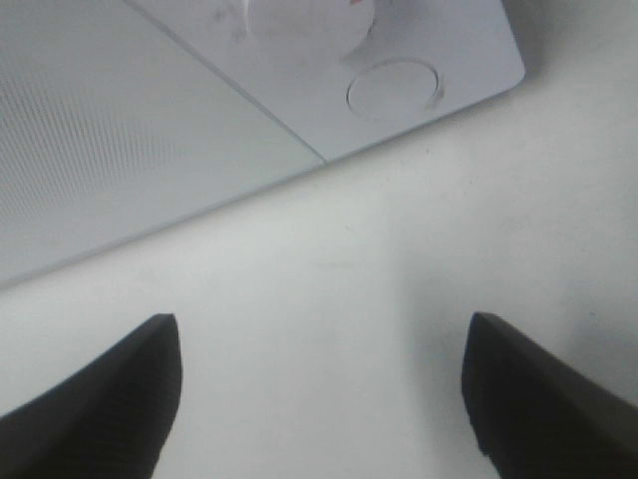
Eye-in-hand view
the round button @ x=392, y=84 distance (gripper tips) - 0.106 meters.
